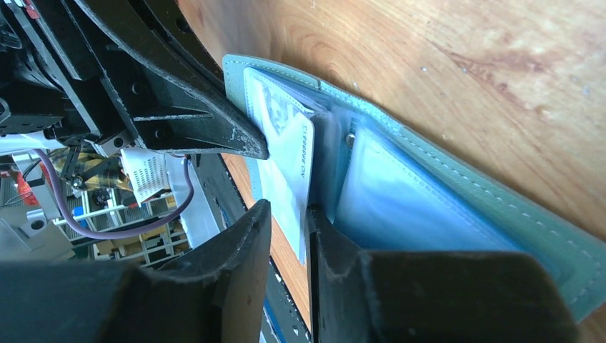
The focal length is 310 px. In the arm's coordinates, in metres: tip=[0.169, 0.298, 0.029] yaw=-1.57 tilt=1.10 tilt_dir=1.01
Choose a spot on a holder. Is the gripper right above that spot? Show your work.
Holder: pixel (464, 207)
Spot straight below the gripper: (291, 205)
Error right in the picture ≈ 0.077 m
Error up in the picture ≈ 0.032 m
Picture right, in the arm's axes = (cos(yaw), sin(yaw)) = (cos(-1.57), sin(-1.57)) = (0.001, -1.000)
Picture up, in the arm's axes = (-sin(yaw), cos(yaw)) = (1.000, 0.001)
Move = error right × picture right + error up × picture up = 0.077 × (0.001, -1.000) + 0.032 × (1.000, 0.001) = (0.032, -0.077) m
Target = tip + move = (0.169, 0.298) + (0.032, -0.077) = (0.201, 0.221) m
Length of the move = √(0.032² + (-0.077)²) = 0.083 m
Lined up (within 0.02 m)? 0.083 ≥ 0.02, so no
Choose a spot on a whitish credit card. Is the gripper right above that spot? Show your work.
Whitish credit card: pixel (289, 160)
Spot straight below the gripper: (291, 205)
Error right in the picture ≈ 0.000 m
Error up in the picture ≈ 0.024 m
Picture right, in the arm's axes = (cos(yaw), sin(yaw)) = (cos(-1.57), sin(-1.57)) = (0.001, -1.000)
Picture up, in the arm's axes = (-sin(yaw), cos(yaw)) = (1.000, 0.001)
Move = error right × picture right + error up × picture up = 0.000 × (0.001, -1.000) + 0.024 × (1.000, 0.001) = (0.024, 0.000) m
Target = tip + move = (0.169, 0.298) + (0.024, 0.000) = (0.193, 0.298) m
Length of the move = √(0.024² + 0.000²) = 0.024 m
Lined up (within 0.02 m)? 0.024 ≥ 0.02, so no
